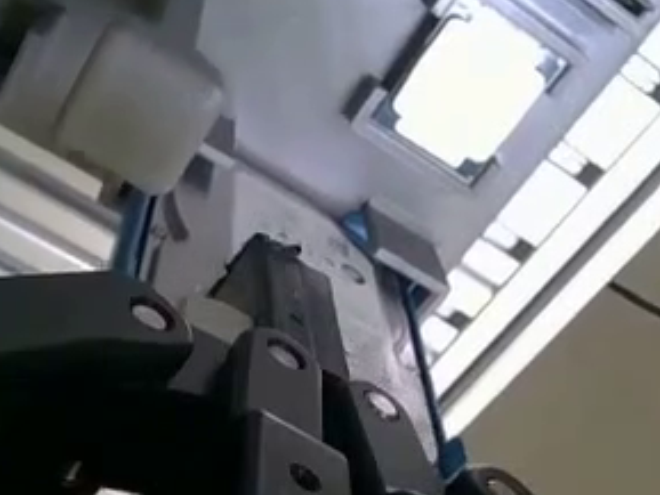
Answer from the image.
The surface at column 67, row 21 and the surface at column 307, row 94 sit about 9.0 cm from each other.
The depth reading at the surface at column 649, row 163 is 37.9 cm.
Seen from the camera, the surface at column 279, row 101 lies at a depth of 34.5 cm.
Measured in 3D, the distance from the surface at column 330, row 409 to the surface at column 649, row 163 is 29.0 cm.
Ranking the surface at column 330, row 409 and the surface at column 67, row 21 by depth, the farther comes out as the surface at column 67, row 21.
